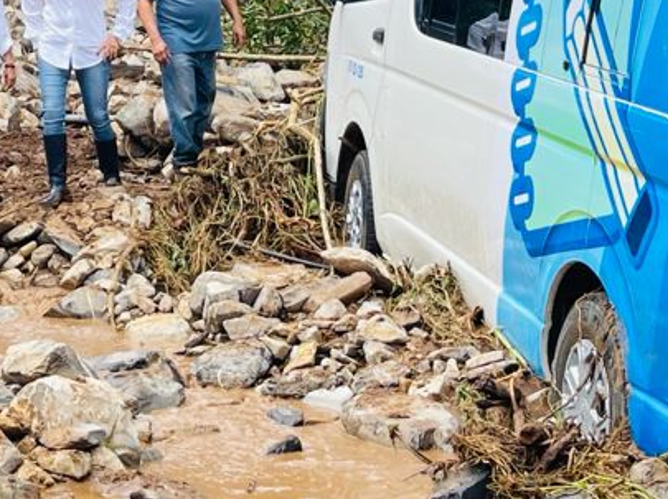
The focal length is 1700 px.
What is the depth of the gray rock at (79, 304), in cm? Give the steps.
Endpoints: (48, 309), (110, 309)
Real size ≈ 30.5 cm
Size in the image = 110 - 48 = 62 px
Distance from the camera = focal length × real size / size in the image = 1700 × 30.5 / 62 = 836.3 cm
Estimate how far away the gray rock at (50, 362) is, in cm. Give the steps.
Endpoints: (0, 372), (84, 361)
Real size ≈ 32.4 cm
Size in the image = √((84 - 0)² + (372 - 361)²) = 85 px
Distance from the camera = focal length × real size / size in the image = 1700 × 32.4 / 85 = 648.0 cm
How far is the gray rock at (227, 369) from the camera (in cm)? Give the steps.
Endpoints: (191, 368), (272, 364)
Real size ≈ 33.0 cm
Size in the image = √((272 - 191)² + (368 - 364)²) = 81 px
Distance from the camera = focal length × real size / size in the image = 1700 × 33.0 / 81 = 692.6 cm
